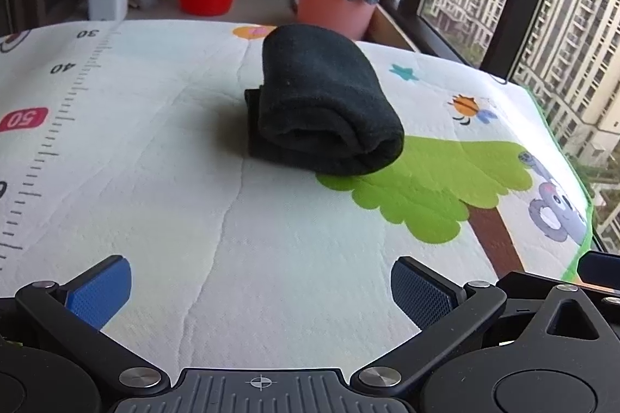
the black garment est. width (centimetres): 11.3
